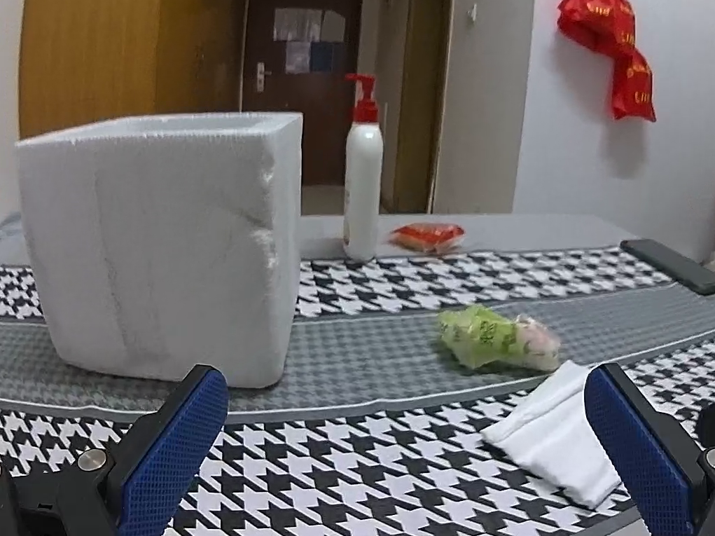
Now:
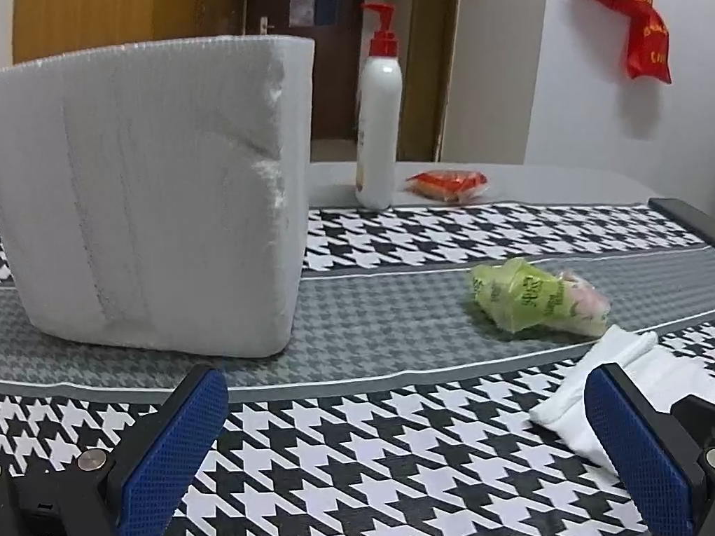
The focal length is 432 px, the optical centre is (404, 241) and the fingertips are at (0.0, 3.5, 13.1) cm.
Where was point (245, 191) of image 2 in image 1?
[245, 254]
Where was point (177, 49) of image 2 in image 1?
[189, 140]
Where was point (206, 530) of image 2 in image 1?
[212, 519]
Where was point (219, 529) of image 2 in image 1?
[223, 519]
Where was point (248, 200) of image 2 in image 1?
[247, 261]
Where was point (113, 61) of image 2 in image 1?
[136, 146]
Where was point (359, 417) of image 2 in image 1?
[338, 436]
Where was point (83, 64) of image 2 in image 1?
[112, 145]
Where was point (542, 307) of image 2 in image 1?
[498, 346]
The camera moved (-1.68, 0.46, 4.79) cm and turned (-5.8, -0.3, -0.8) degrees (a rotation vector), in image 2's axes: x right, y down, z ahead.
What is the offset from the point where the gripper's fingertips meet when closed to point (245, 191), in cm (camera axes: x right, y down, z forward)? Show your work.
Same point in image 1: (245, 254)
Lens distortion: too large to triangulate
Depth: about 17.7 cm
Right of the camera: about -6.9 cm
Down from the camera: about -2.1 cm
From the fingertips = (right, down, depth) - fingertips = (-6.9, -2.1, 17.7) - (0.0, 3.5, 13.1) = (-6.9, -5.6, 4.6) cm
Would closing now pinch that exact spot? no
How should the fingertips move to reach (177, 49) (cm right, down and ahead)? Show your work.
Same point in image 1: (189, 140)
Lens distortion: too large to triangulate
Depth: about 14.5 cm
Right of the camera: about -9.2 cm
Down from the camera: about -7.8 cm
From the fingertips = (right, down, depth) - fingertips = (-9.2, -7.8, 14.5) - (0.0, 3.5, 13.1) = (-9.2, -11.3, 1.4) cm
Would closing now pinch that exact spot? no
